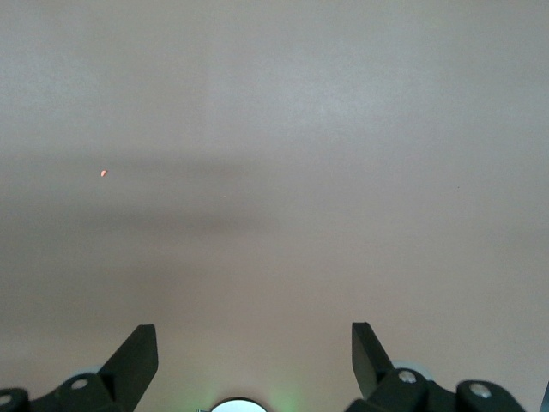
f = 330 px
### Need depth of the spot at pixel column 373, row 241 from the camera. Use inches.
25.1 in

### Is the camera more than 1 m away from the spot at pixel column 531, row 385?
No

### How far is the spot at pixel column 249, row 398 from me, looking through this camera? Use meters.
0.721 m

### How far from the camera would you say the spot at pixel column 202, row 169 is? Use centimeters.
59.7 cm

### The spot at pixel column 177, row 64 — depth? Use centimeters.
55.2 cm

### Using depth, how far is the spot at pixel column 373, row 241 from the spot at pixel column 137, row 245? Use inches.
17.7 in

